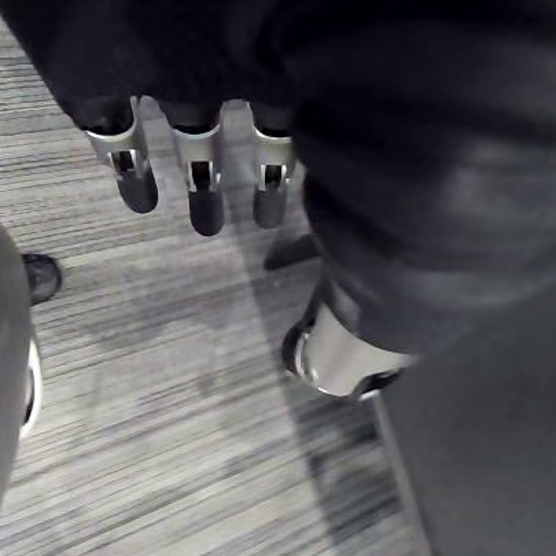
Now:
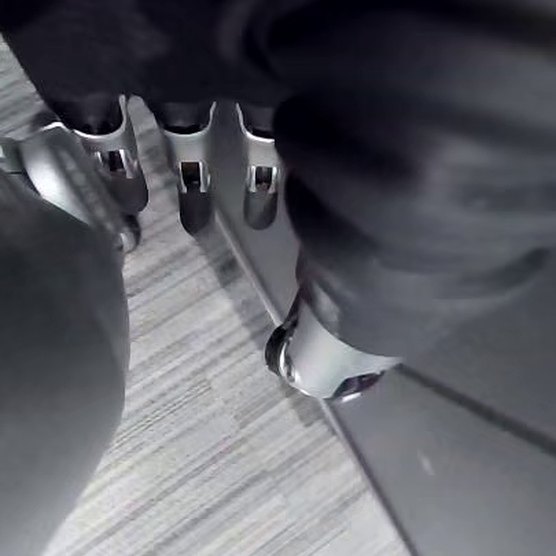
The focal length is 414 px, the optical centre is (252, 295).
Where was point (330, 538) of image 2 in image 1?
out of view
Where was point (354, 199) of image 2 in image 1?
on the gripper
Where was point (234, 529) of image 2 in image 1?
out of view
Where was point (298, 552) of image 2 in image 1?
out of view
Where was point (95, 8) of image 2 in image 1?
on the gripper
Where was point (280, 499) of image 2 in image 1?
out of view
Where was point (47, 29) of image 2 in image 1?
on the gripper
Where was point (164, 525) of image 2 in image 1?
out of view
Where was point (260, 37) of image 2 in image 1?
on the gripper
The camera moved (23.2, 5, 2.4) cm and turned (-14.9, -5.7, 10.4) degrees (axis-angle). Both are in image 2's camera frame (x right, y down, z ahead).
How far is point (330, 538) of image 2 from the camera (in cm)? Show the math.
Same point in image 1: out of view, so can't triangulate
Estimated depth ≈ 78.0 cm
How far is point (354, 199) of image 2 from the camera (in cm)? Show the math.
Same point in image 1: it moves with the camera, so can't triangulate
Estimated depth ≈ 6.9 cm
